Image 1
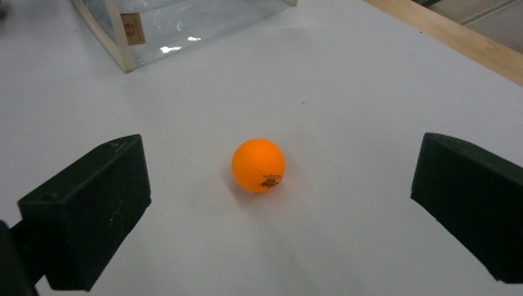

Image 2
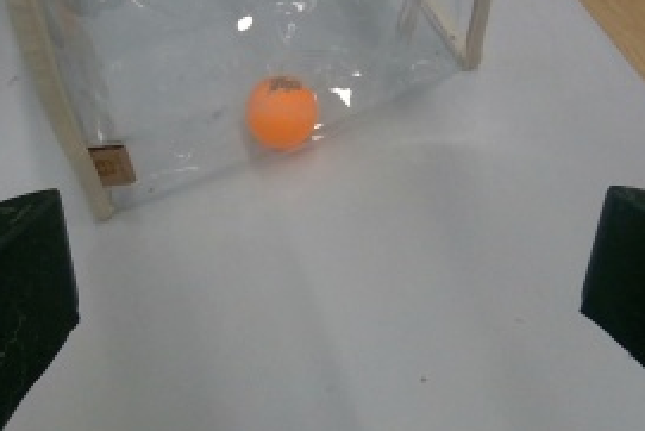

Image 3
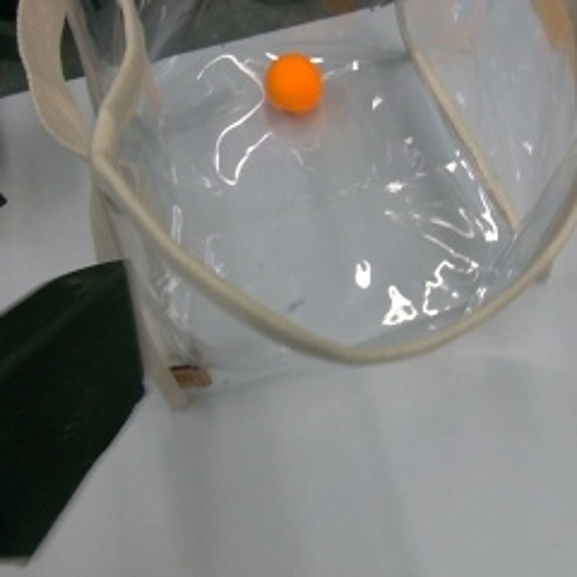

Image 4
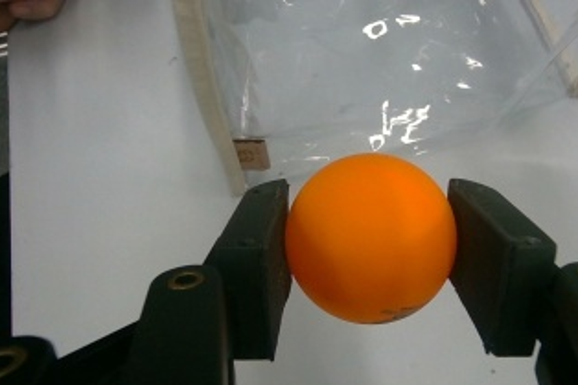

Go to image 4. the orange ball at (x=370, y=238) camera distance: 88 millimeters
